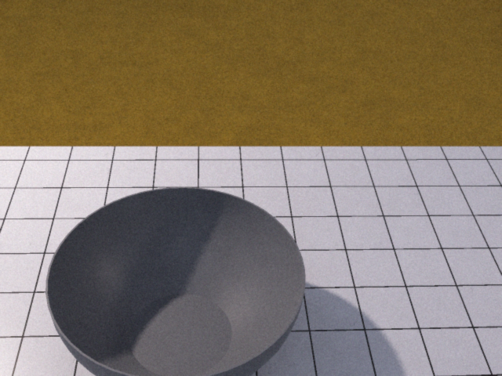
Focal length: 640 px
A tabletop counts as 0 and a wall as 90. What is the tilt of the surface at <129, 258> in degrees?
49 deg
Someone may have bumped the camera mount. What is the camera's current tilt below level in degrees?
40 deg
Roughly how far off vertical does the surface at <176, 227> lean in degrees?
32 deg
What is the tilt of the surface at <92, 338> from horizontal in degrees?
45 deg
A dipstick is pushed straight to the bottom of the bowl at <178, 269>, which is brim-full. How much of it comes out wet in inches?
2.7 inches
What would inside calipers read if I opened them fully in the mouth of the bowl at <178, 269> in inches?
6.4 inches
